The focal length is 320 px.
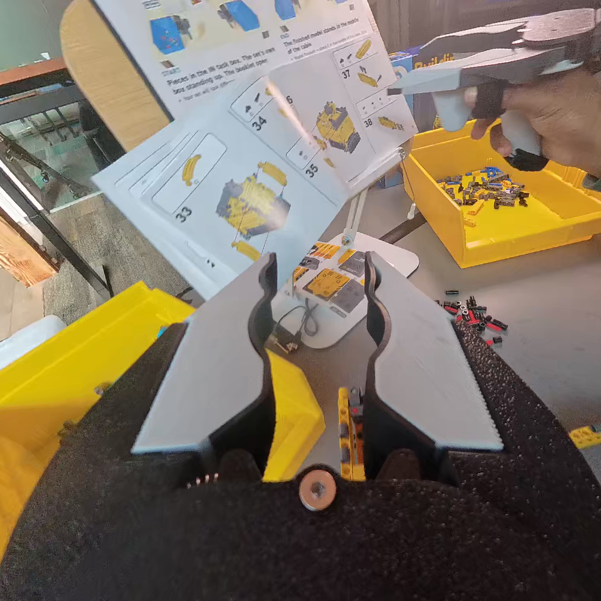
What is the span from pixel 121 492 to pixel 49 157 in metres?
4.977

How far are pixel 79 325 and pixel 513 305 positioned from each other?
1.709 ft

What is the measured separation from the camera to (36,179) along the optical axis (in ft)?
11.778

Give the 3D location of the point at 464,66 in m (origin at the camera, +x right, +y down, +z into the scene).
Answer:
(0.137, -0.194, 0.243)

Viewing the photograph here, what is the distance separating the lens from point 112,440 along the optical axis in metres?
0.068

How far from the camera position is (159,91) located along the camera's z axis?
25.5 centimetres

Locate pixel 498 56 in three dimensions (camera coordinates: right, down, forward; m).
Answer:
(0.161, -0.197, 0.235)

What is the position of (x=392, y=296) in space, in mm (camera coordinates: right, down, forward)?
(31, -2, 103)

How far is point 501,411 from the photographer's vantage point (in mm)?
67

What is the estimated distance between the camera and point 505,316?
368 mm

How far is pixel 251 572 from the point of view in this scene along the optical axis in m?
0.045

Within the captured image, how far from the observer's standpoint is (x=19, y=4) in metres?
2.480

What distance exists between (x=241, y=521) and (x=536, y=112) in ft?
1.153

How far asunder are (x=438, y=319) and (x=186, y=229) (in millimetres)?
219

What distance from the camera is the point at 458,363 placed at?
7.8cm

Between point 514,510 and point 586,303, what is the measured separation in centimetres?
43.0

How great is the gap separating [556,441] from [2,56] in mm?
3918

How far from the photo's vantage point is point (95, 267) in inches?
84.48
